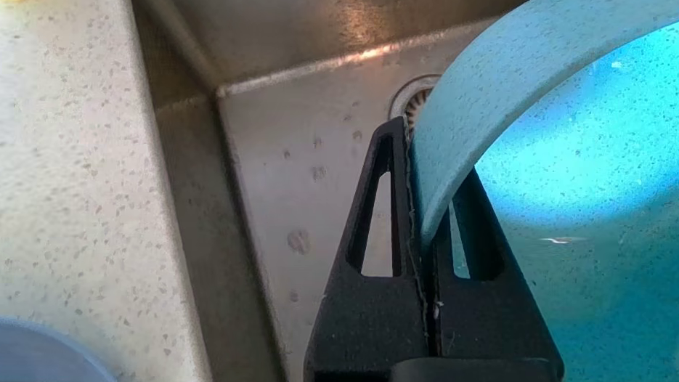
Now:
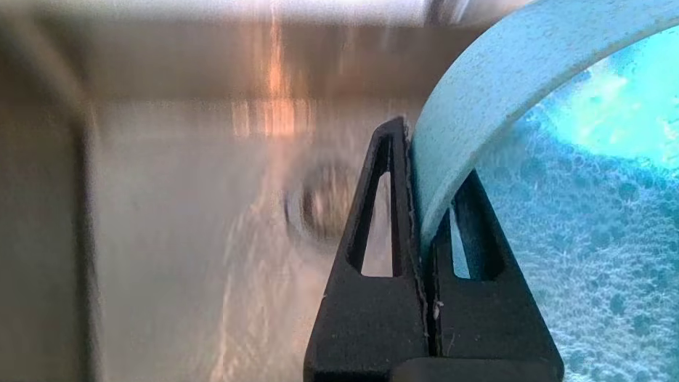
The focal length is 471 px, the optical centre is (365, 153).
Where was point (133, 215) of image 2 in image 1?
[254, 141]
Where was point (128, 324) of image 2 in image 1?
[269, 229]
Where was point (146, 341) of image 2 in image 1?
[285, 241]
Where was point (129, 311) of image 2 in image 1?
[267, 219]
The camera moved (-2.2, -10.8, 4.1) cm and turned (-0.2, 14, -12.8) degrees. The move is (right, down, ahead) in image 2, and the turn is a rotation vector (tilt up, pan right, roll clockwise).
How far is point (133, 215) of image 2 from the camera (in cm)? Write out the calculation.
Match in image 1: (254, 141)
Lens distortion: small
Without the rotation = (254, 141) rotated by (0.2, -14, 12.8) degrees = (130, 98)
Disparity in y = 98 - 215 = -117 px
Pixels from centre = 98 - 153 = -55 px
Depth = (focal length · move down - pixels from centre · move ahead) / disparity = (471 · (-10.8) - (-55) · 4.1) / (-117) = (-5086.8 - (-225.5)) / (-117) = -4861.3 / (-117) = 41.5 cm
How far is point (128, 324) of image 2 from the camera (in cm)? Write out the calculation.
Match in image 1: (269, 229)
Lens distortion: small
Without the rotation = (269, 229) rotated by (0.2, -14, 12.8) degrees = (125, 195)
Disparity in y = 195 - 324 = -129 px
Pixels from centre = 195 - 153 = 42 px
Depth = (focal length · move down - pixels from centre · move ahead) / disparity = (471 · (-10.8) - 42 · 4.1) / (-129) = (-5086.8 - 172.2) / (-129) = -5259 / (-129) = 40.8 cm
